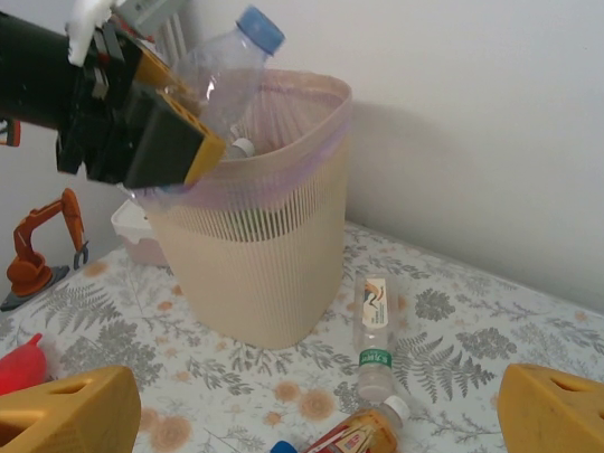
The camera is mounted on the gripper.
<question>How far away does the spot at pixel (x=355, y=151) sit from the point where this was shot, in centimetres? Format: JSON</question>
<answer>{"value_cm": 79.0}</answer>
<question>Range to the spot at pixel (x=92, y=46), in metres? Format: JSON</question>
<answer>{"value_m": 0.257}</answer>
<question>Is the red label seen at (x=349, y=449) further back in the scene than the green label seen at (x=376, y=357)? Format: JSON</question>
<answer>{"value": false}</answer>
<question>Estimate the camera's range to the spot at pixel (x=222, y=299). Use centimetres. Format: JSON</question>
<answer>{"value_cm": 53.3}</answer>
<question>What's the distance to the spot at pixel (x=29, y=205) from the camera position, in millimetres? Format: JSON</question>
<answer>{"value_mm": 746}</answer>
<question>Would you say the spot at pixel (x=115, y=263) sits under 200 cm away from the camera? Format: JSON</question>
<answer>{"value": true}</answer>
